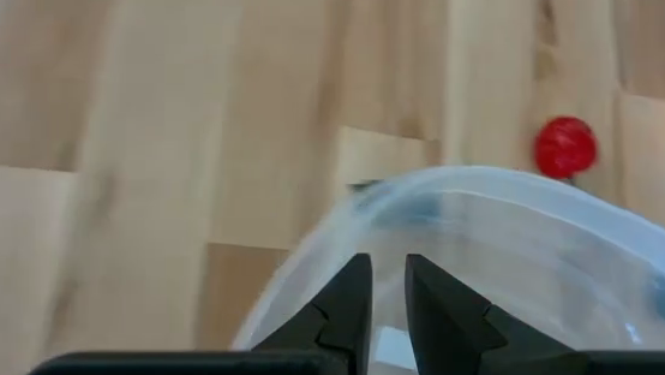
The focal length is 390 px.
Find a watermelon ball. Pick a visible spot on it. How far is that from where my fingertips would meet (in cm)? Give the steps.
Where the fingertips would meet: pixel (395, 274), depth ≈ 11.0 cm
Watermelon ball: pixel (565, 142), depth ≈ 16.5 cm
Forward = object depth - fingertip depth = 16.5 - 11.0 = 5.5 cm
Right of the fingertips ≈ 7.8 cm
Down from the fingertips ≈ -4.6 cm
Total distance = √(forward² + right² + down²) = √(5.5² + 7.8² + (-4.6)²) = 10.6 cm
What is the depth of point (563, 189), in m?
0.17
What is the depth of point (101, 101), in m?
0.13
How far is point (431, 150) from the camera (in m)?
0.16
